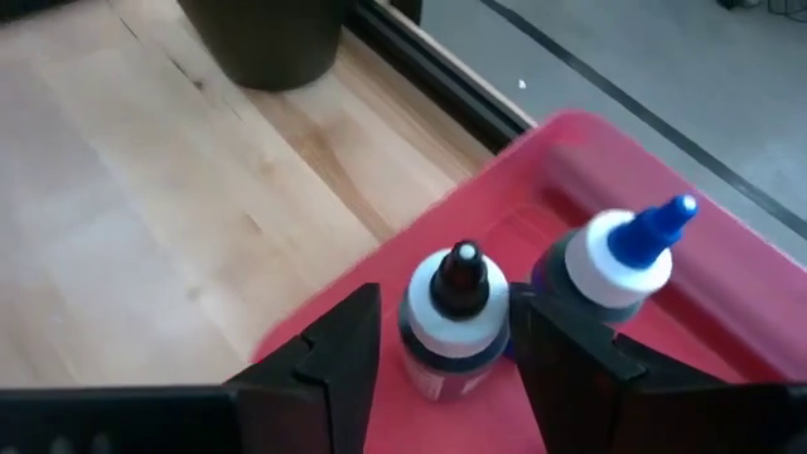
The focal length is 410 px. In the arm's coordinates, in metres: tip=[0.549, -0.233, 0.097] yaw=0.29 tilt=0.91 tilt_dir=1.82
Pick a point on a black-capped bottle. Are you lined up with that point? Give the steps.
Black-capped bottle: at (458, 295)
Where the gripper would land if lowered straight down: (450, 297)
Offset right in the picture: about 0.000 m
Offset up in the picture: about -0.002 m
Picture right, in the arm's axes = (cos(yaw), sin(yaw)) = (cos(0.29), sin(0.29)) = (0.958, 0.286)
Picture up, in the arm's axes = (-sin(yaw), cos(yaw)) = (-0.286, 0.958)
Move = offset right * picture right + offset up * picture up = 0.000 * (0.958, 0.286) + (-0.002) * (-0.286, 0.958) = (0.001, -0.002) m
Goal = tip + move = (0.549, -0.233) + (0.001, -0.002) = (0.550, -0.235) m
Length of the move = sqrt(0.001^2 + (-0.002)^2) = 0.002 m
Lined up (within 0.02 m)? 0.002 < 0.02, so yes
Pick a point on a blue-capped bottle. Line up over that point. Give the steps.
Blue-capped bottle: at (624, 251)
Where the gripper would land if lowered straight down: (450, 297)
Offset right in the picture: about 0.049 m
Offset up in the picture: about 0.014 m
Picture right, in the arm's axes = (cos(yaw), sin(yaw)) = (cos(0.29), sin(0.29)) = (0.958, 0.286)
Picture up, in the arm's axes = (-sin(yaw), cos(yaw)) = (-0.286, 0.958)
Move = offset right * picture right + offset up * picture up = 0.049 * (0.958, 0.286) + 0.014 * (-0.286, 0.958) = (0.043, 0.027) m
Goal = tip + move = (0.549, -0.233) + (0.043, 0.027) = (0.592, -0.206) m
Length of the move = sqrt(0.043^2 + 0.027^2) = 0.051 m
Lined up already (within 0.02 m)? 0.051 >= 0.02, so no
